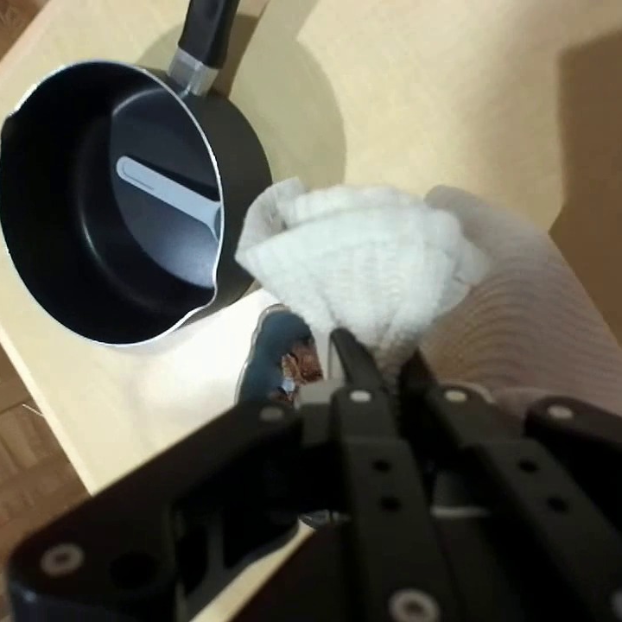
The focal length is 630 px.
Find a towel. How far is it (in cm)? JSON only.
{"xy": [363, 256], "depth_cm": 16.7}
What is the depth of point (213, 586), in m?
0.108
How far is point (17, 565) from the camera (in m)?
0.083
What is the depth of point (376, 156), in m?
0.451
